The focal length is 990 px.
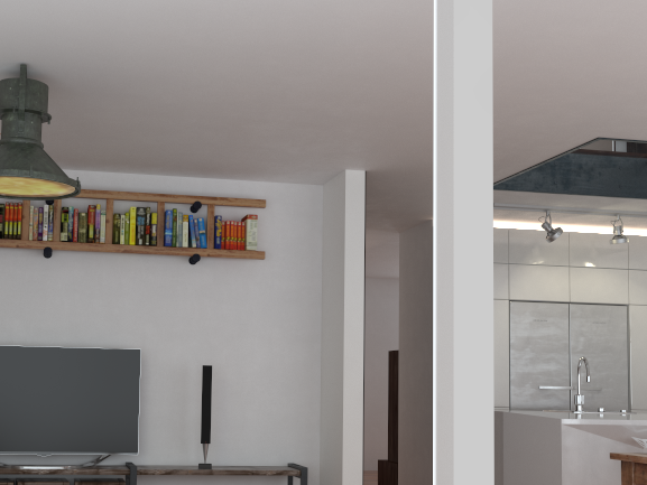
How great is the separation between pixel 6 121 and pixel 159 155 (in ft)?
6.07

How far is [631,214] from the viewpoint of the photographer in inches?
327

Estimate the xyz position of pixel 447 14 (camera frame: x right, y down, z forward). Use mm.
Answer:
(260, -481, 2162)

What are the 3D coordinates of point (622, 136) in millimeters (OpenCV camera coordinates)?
(1699, -602, 5907)

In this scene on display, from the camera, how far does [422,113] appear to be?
5.43m

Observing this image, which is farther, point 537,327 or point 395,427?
point 395,427

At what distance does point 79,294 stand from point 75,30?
2890 mm

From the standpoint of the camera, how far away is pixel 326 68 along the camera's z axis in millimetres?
4674

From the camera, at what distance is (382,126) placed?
18.6 feet

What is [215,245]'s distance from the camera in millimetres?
6835

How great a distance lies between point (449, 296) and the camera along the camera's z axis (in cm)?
207

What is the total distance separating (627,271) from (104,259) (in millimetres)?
4719

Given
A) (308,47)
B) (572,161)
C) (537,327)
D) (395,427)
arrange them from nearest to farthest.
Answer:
(308,47) → (572,161) → (537,327) → (395,427)

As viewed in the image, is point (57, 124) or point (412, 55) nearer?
point (412, 55)

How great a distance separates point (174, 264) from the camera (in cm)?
690

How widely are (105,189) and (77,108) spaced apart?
1603 millimetres

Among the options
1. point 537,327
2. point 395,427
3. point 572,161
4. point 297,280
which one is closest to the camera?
point 297,280

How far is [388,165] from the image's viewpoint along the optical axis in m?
6.64

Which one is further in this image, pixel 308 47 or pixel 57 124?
pixel 57 124

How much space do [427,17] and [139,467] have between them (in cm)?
374

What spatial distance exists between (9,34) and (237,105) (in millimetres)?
1405

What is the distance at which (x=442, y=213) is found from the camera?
2.13 m

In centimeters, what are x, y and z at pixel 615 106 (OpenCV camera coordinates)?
(149, -69, 532)
